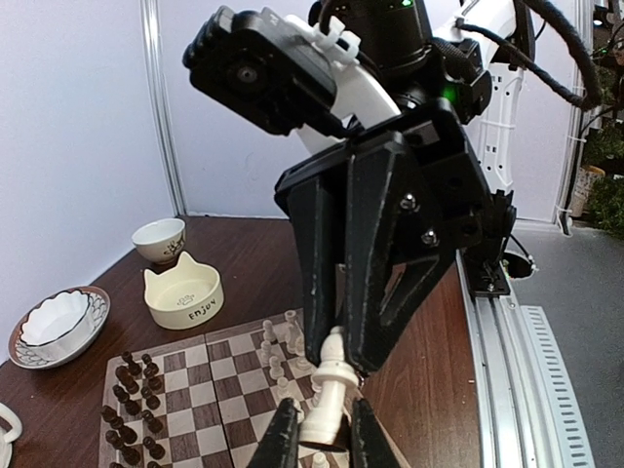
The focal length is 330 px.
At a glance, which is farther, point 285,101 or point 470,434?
point 470,434

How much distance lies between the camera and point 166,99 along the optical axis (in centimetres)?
76.7

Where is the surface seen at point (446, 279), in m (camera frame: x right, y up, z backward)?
(0.208, -0.059, -0.520)

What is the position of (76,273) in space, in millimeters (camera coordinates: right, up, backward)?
(-515, -62, -558)

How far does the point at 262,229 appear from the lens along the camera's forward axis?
0.73 m

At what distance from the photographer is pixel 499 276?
489 millimetres

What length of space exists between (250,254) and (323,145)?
0.50 metres

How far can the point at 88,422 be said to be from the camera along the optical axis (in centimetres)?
29.1

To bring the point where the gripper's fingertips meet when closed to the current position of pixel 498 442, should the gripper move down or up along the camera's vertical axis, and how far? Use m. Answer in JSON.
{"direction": "down", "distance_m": 0.149}

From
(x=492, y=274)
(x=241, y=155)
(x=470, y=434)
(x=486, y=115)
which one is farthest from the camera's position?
(x=241, y=155)

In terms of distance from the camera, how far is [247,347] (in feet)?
1.25

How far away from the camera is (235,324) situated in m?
0.46

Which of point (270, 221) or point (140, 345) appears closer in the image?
point (140, 345)

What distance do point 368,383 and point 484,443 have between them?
0.15 m

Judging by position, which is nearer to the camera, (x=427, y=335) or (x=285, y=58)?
(x=285, y=58)

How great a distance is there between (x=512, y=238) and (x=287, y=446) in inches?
26.62

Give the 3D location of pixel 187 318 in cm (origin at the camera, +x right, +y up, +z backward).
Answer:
(-19.4, -10.8, -44.3)

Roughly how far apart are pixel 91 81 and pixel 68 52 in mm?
90

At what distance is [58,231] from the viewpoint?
512 mm

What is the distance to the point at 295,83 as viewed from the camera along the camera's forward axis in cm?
10.6

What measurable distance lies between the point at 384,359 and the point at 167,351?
1.177 feet

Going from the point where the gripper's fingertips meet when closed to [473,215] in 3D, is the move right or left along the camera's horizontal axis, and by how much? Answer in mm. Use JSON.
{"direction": "right", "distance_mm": 68}

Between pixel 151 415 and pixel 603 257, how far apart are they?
2.664 feet

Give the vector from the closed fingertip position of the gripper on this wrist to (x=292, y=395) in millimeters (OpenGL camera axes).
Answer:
(-32, -105, -223)

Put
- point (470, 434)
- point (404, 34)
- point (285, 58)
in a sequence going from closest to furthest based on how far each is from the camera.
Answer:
point (285, 58)
point (404, 34)
point (470, 434)

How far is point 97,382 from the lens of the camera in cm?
34.9

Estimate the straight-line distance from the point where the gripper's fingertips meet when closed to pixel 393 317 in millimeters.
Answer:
43
